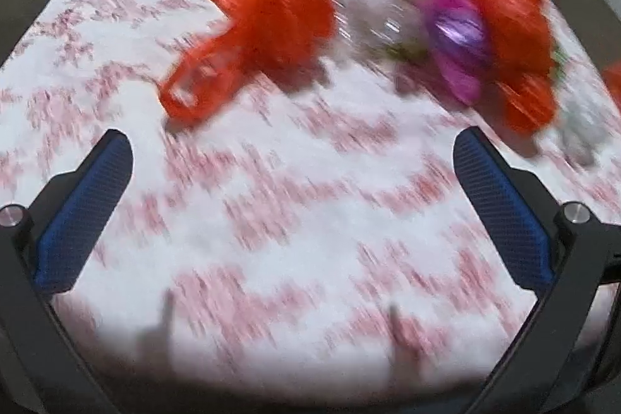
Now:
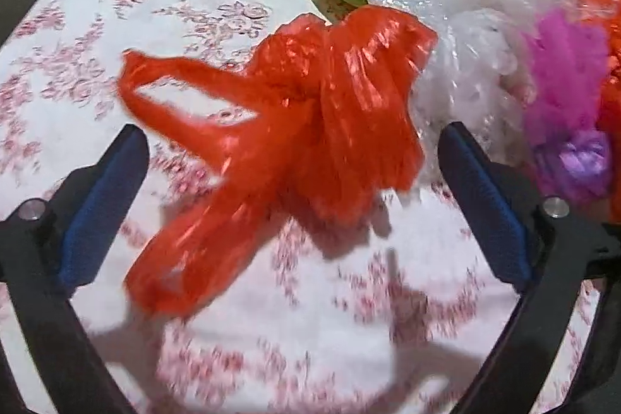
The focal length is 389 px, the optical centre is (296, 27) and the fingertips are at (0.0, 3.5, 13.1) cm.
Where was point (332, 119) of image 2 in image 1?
out of view
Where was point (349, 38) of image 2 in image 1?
out of view
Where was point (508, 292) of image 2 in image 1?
[420, 124]
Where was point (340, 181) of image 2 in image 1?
[288, 23]
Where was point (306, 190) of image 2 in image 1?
[271, 50]
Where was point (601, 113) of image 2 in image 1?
out of view
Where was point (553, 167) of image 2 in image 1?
[437, 35]
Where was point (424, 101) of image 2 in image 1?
out of view
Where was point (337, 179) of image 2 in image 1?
[286, 26]
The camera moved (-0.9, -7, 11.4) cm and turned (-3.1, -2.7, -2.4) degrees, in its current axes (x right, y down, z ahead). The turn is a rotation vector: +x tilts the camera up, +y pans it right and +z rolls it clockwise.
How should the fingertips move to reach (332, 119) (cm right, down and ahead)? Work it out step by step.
Match in image 1: out of view, so can't triangulate
Depth: about 13.1 cm
Right of the camera = (x - centre x) * depth / focal length = (332 - 296) * 13.1 / 389 = 1.2 cm
Down from the camera = (y - centre y) * depth / focal length = (119 - 27) * 13.1 / 389 = 3.1 cm
Offset = (right, down, depth) - fingertips = (1.2, 3.1, 13.1) - (0.0, 3.5, 13.1) = (1.2, -0.4, 0.0) cm
If I closed now, would that point be between the fingertips? yes
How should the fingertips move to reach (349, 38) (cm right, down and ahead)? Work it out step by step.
Match in image 1: out of view, so can't triangulate
Depth: about 14.4 cm
Right of the camera = (x - centre x) * depth / focal length = (349 - 296) * 14.4 / 389 = 2.0 cm
Down from the camera = (y - centre y) * depth / focal length = (38 - 27) * 14.4 / 389 = 0.4 cm
Offset = (right, down, depth) - fingertips = (2.0, 0.4, 14.4) - (0.0, 3.5, 13.1) = (2.0, -3.1, 1.3) cm
If I closed now, would that point be between the fingertips? no
